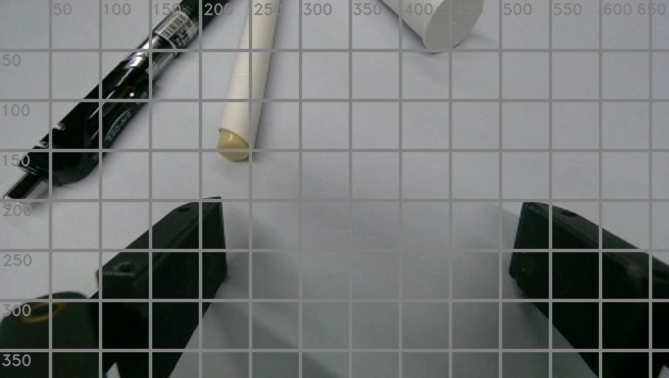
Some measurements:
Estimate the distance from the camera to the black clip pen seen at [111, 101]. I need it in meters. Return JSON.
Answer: {"estimate_m": 0.119}
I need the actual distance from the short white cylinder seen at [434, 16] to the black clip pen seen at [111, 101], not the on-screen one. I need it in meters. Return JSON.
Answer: {"estimate_m": 0.120}
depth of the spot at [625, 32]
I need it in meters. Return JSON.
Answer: {"estimate_m": 0.151}
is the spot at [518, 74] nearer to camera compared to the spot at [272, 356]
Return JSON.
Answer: {"estimate": false}
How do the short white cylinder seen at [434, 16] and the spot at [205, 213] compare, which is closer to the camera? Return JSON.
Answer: {"estimate": "spot at [205, 213]"}
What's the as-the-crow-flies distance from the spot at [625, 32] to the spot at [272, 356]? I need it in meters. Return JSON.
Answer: {"estimate_m": 0.195}
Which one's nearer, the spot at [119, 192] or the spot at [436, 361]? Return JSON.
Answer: {"estimate": "spot at [436, 361]"}
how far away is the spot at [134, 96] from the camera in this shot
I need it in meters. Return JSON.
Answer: {"estimate_m": 0.125}
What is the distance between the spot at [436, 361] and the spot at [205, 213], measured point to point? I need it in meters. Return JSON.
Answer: {"estimate_m": 0.069}
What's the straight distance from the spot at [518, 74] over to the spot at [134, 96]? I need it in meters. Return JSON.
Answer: {"estimate_m": 0.149}
